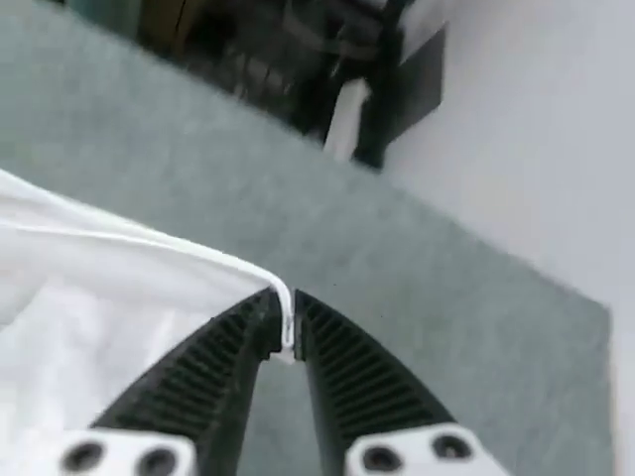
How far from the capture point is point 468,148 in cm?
74.2

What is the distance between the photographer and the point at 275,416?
289 mm

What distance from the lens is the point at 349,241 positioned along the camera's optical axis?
1.156ft

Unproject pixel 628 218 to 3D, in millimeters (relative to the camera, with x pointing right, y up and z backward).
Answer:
(332, 15, -473)

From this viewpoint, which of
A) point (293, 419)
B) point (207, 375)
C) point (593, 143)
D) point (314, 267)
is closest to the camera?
point (207, 375)

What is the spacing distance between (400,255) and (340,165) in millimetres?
89

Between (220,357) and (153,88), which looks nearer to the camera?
(220,357)

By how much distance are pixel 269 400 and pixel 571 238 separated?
0.418 metres

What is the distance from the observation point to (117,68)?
12.33 inches

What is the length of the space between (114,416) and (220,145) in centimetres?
26.8

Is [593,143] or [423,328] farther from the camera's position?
[593,143]

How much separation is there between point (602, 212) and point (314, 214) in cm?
35.6

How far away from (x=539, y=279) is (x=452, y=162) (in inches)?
14.86

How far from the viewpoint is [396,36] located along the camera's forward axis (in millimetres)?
1089

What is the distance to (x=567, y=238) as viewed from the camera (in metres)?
0.532

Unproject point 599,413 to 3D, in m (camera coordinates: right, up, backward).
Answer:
(0.263, -0.165, -0.411)

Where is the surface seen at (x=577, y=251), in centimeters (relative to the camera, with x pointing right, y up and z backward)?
(30.2, -2.1, -51.4)

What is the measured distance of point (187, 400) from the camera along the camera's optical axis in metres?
0.087

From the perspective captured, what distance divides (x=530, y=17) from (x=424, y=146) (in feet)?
0.865

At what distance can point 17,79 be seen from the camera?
0.926 ft

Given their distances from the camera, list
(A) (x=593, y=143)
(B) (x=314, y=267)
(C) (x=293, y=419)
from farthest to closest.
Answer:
(A) (x=593, y=143) > (B) (x=314, y=267) > (C) (x=293, y=419)

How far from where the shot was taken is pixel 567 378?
1.333 feet

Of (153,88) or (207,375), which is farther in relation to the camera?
(153,88)
